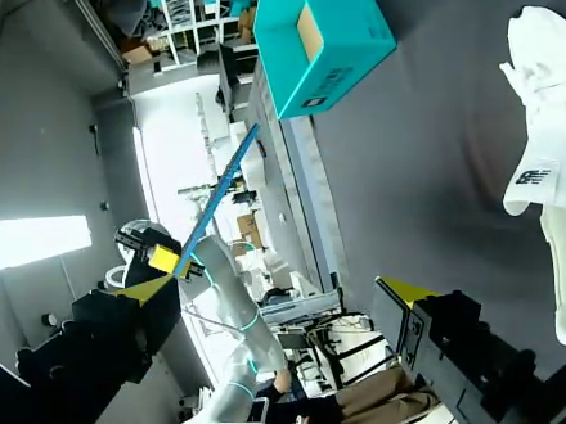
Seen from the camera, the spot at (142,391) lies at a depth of 3.18 meters.
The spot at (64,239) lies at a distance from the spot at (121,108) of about 3.59 meters.
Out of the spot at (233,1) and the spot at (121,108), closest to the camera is the spot at (233,1).
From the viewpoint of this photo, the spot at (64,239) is 1.67 meters away.
